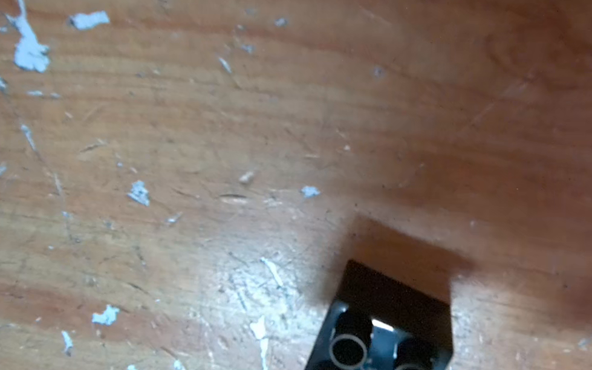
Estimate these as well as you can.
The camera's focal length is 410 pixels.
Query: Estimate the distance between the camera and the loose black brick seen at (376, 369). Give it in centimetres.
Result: about 9.8 cm
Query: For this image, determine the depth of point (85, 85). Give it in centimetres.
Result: about 12.6 cm
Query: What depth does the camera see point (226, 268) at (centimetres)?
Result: about 12.8 cm
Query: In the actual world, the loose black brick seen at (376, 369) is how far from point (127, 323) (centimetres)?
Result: about 8.7 cm
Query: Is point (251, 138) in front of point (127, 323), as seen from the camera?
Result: yes
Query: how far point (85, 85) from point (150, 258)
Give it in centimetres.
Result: about 4.9 cm
